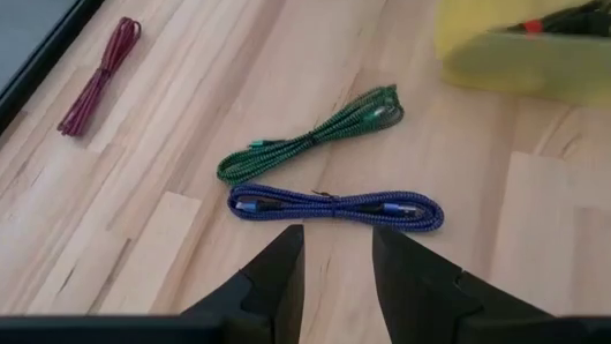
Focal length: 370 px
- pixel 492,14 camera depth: 35 centimeters.
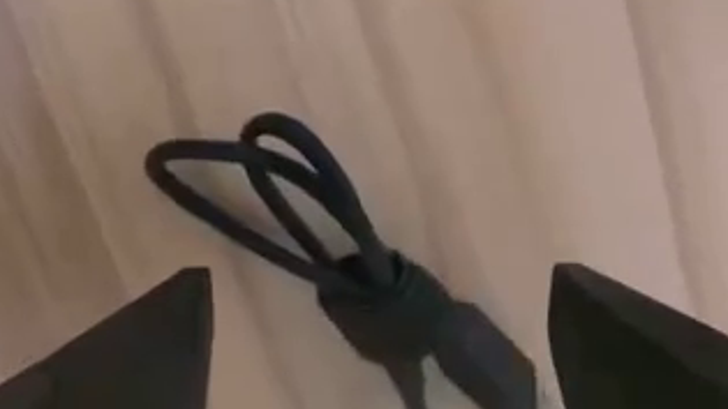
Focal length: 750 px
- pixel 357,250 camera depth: 15 centimeters.
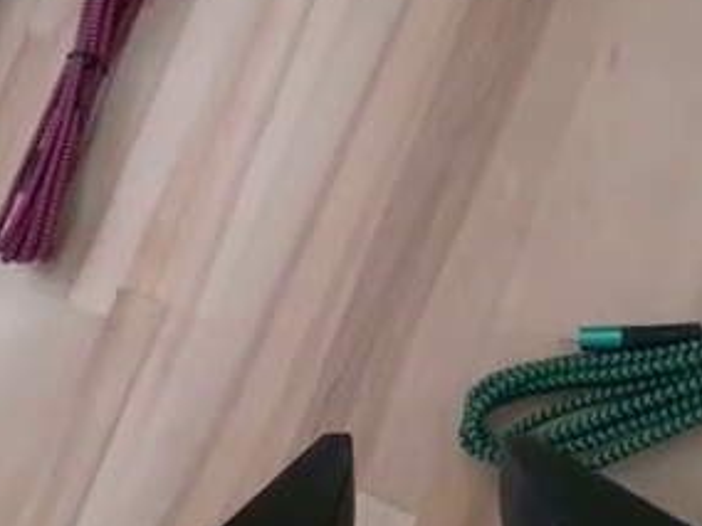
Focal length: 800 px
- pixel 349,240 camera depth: 26 centimeters.
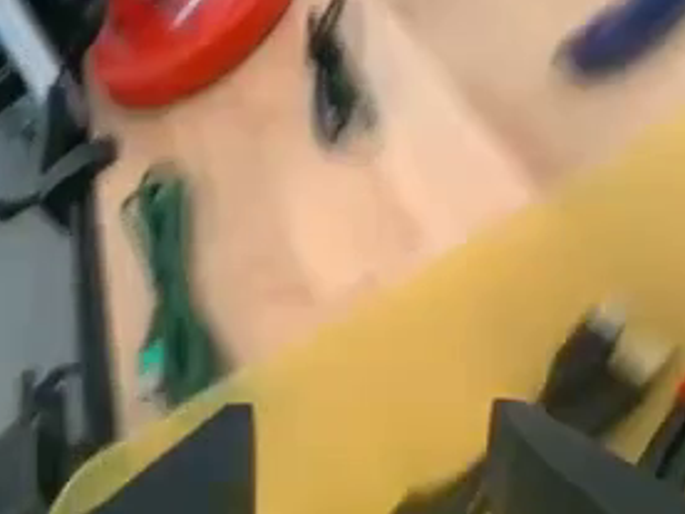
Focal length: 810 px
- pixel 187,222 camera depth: 41 centimeters.
